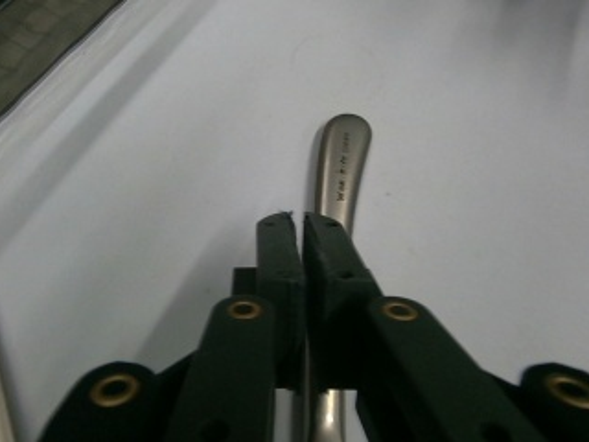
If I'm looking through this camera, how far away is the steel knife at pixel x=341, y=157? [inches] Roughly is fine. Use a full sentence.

In this image, the depth of the steel knife at pixel x=341, y=157 is roughly 6 inches.

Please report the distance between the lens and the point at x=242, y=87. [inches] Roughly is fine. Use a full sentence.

The range from the camera to the point at x=242, y=87 is 6 inches.

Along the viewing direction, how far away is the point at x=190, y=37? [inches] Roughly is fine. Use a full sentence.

The estimated depth of the point at x=190, y=37 from the camera is 6 inches.

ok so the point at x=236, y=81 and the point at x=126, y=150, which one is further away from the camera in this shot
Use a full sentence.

From the camera's viewpoint, the farther of the point at x=236, y=81 and the point at x=126, y=150 is the point at x=236, y=81.

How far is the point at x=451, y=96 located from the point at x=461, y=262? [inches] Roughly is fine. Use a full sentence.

Measured in 3D, the distance from the point at x=451, y=96 to the point at x=461, y=262 is 3 inches.

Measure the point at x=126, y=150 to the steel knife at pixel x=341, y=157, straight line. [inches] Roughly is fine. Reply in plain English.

Straight-line distance, the point at x=126, y=150 to the steel knife at pixel x=341, y=157: 3 inches.

